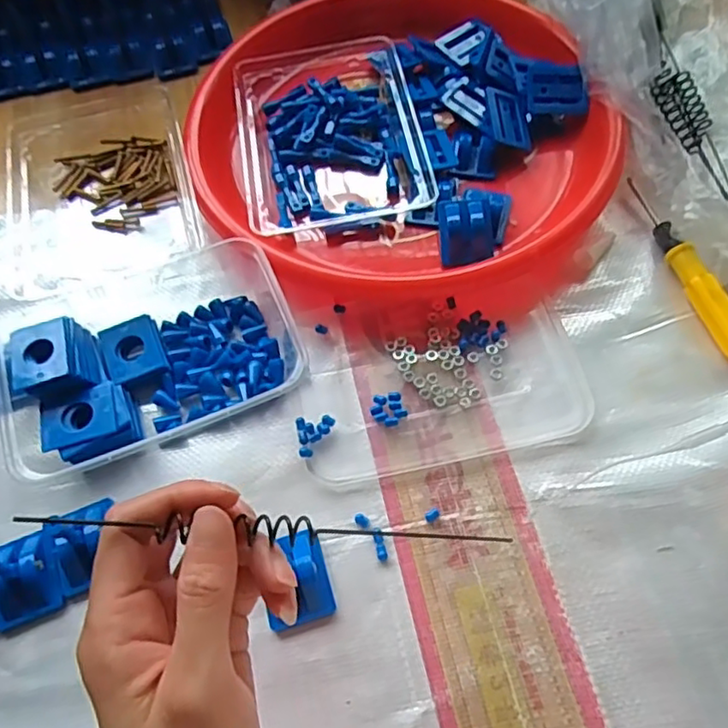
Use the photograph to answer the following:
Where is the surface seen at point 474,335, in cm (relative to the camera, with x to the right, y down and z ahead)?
(6.8, -1.8, 38.3)

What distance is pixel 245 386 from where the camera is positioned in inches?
14.71

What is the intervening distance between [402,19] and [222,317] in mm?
293

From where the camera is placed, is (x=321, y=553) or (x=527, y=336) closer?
(x=321, y=553)

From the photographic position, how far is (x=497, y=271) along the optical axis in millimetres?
393

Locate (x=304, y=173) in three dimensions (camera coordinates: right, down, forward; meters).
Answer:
(-0.043, -0.138, 0.451)

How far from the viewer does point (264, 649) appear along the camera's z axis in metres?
0.313

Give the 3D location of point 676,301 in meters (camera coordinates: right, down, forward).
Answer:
(0.197, -0.040, 0.393)

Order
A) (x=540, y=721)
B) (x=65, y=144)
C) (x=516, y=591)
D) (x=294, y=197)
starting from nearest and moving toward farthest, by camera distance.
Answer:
(x=540, y=721) → (x=516, y=591) → (x=294, y=197) → (x=65, y=144)

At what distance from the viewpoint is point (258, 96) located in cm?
47.6

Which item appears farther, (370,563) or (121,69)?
(121,69)

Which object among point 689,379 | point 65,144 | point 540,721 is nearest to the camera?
point 540,721

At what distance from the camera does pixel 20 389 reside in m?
0.354

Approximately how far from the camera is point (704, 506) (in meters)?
0.329

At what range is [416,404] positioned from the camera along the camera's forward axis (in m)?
0.367

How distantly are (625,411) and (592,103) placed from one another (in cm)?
23.3

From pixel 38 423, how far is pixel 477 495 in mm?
249

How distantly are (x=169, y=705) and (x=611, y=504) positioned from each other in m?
0.240

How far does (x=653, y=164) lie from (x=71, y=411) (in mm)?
400

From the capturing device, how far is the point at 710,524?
326 millimetres

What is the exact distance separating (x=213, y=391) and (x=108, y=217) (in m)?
0.177

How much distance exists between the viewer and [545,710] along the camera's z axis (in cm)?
28.9

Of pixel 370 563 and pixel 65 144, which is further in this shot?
pixel 65 144
